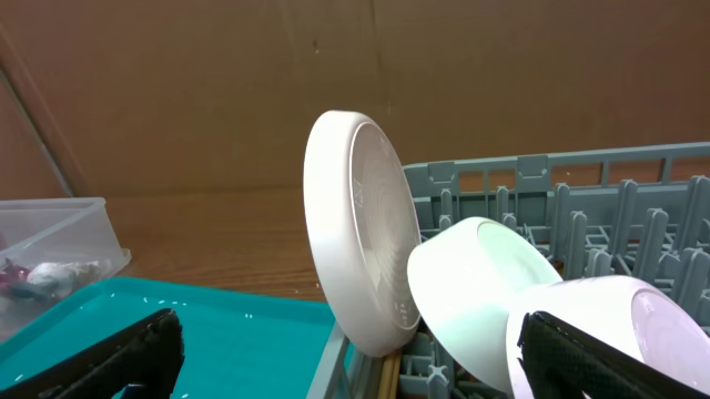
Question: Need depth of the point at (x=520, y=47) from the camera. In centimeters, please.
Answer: 50.4 cm

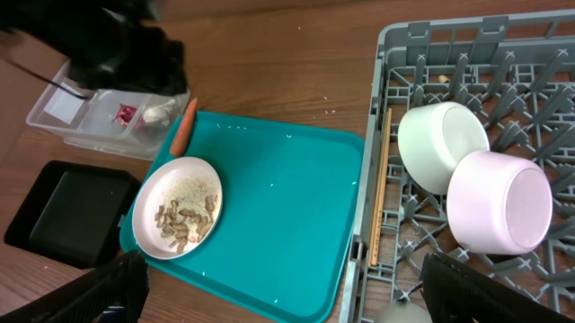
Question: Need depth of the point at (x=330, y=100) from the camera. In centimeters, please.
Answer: 53.9 cm

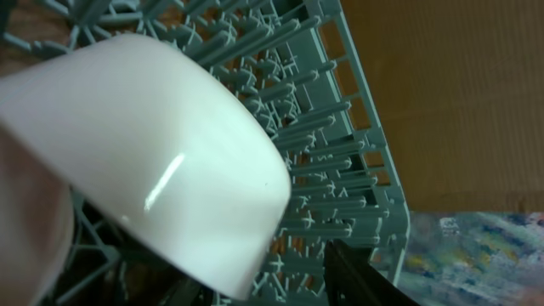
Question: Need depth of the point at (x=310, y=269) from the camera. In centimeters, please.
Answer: 27.6 cm

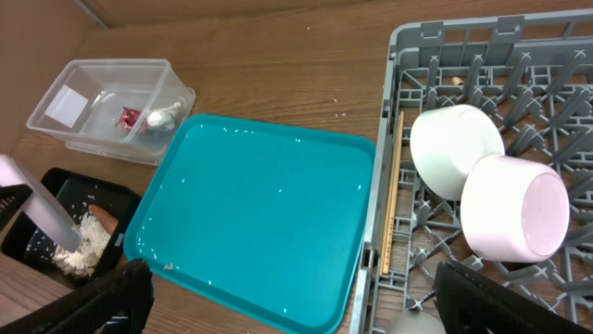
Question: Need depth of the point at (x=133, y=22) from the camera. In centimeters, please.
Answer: 90.5 cm

